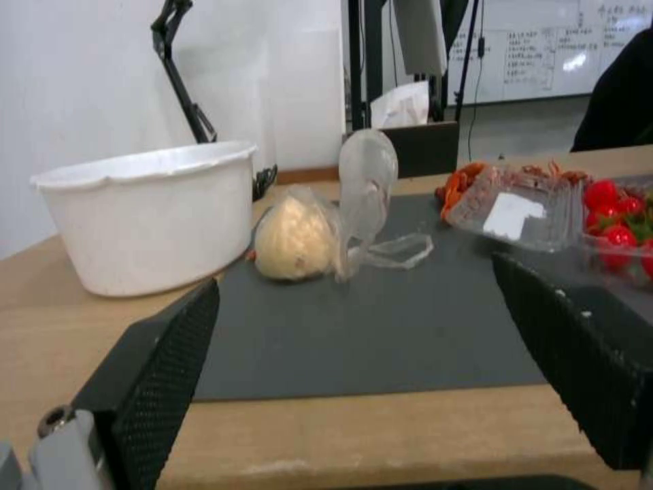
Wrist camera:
The depth gap between the surface at (471, 413) and the farther surface at (271, 103) is 536 mm.
The photo places the surface at (68, 369) at a depth of 258 mm.
Looking through the camera, the surface at (61, 282) is about 389 mm away.
The distance from the camera to the surface at (171, 396) is 87 mm.
